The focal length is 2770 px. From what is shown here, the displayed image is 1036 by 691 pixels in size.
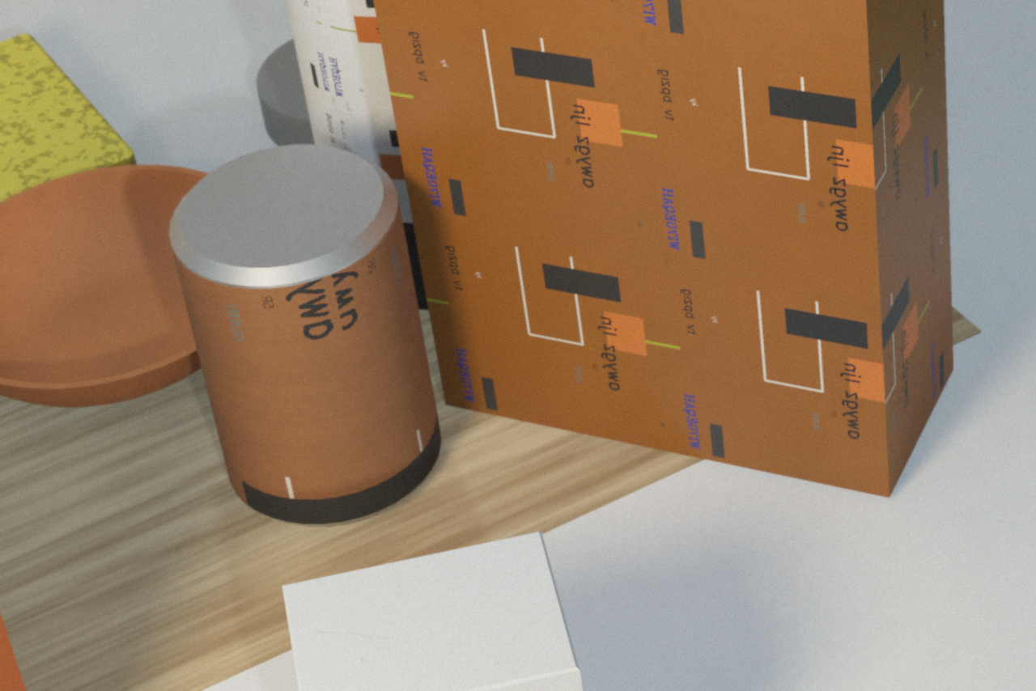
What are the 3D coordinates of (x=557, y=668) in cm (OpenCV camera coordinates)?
(1.0, 8.6, 73.8)

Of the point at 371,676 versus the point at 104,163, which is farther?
the point at 104,163

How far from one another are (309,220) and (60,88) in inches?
10.55

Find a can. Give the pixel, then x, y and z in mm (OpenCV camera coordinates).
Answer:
[308,333], at (-66, -4, 869)

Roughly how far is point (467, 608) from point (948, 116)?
39.0cm

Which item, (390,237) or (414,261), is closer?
(390,237)

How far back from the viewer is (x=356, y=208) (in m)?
0.876

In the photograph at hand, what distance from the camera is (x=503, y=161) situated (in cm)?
88.1

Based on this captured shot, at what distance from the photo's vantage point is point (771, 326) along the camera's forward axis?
0.877 metres

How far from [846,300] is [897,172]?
44mm

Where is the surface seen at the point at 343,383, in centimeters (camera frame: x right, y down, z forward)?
(-5.6, 1.2, 88.5)

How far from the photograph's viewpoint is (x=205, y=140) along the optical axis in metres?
1.115

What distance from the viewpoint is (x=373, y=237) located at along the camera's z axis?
86.7 cm

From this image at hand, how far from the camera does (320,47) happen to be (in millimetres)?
952

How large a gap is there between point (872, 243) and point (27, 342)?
1.118 ft

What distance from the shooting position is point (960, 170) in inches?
40.90

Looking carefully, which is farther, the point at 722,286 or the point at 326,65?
the point at 326,65

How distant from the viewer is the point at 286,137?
109.7 cm
